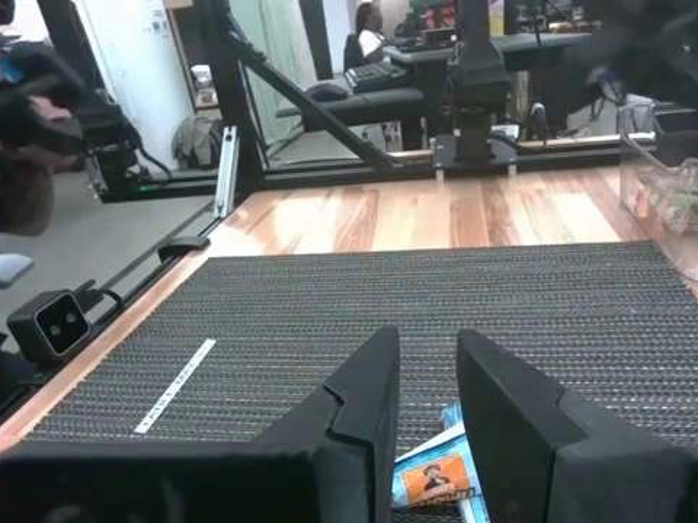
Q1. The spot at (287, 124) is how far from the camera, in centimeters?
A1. 88.0 centimeters

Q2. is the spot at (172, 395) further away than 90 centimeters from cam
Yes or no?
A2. No

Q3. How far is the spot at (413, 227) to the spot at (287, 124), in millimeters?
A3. 412 millimeters

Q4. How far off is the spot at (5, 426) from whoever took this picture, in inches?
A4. 14.2 inches

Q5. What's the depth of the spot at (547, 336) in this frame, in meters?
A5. 0.356 meters

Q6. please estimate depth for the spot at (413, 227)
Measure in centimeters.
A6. 58.2 centimeters

